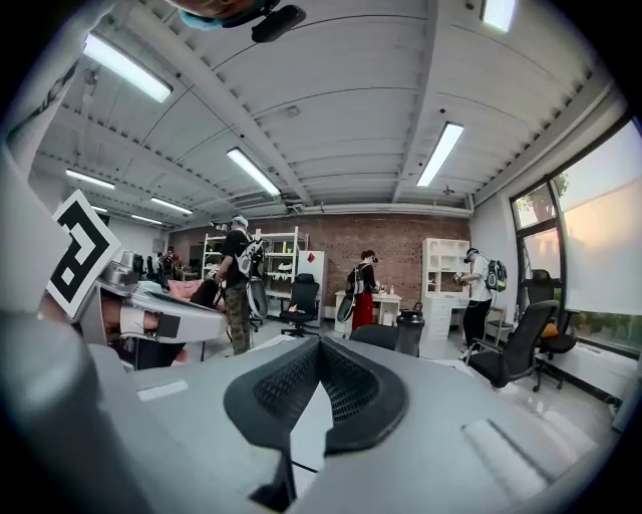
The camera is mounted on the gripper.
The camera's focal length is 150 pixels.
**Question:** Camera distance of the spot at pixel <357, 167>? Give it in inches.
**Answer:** Its depth is about 91.7 in.

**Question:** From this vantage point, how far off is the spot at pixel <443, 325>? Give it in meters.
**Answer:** About 2.177 m from the camera.

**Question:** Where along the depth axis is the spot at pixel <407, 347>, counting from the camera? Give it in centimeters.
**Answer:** The camera is 41.1 cm from the spot at pixel <407, 347>.

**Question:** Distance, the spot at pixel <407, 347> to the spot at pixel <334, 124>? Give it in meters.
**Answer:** About 2.266 m.

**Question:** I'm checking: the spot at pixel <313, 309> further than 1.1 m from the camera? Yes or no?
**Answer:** yes

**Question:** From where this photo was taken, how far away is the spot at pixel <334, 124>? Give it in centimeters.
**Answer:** 151.4 cm.

